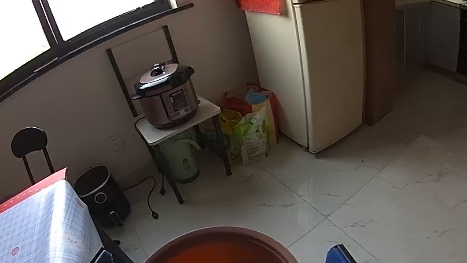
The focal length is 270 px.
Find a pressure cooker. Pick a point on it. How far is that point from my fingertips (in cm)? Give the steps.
Where the fingertips would meet: pixel (219, 245), depth ~ 12.9 cm
Pressure cooker: pixel (165, 93), depth ~ 112.9 cm
Ahead = object depth - fingertip depth = 112.9 - 12.9 = 100.0 cm
Right of the fingertips ~ -22.3 cm
Down from the fingertips ~ -37.2 cm
Total distance = sqrt(ahead**2 + right**2 + down**2) = sqrt(100.0**2 + (-22.3)**2 + (-37.2)**2) = 109.0 cm
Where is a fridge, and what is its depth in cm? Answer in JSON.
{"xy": [310, 55], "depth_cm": 112.1}
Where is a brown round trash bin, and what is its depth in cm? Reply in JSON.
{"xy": [241, 262], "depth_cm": 41.9}
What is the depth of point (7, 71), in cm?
110.5
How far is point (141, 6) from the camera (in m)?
1.349
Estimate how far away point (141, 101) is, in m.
1.200
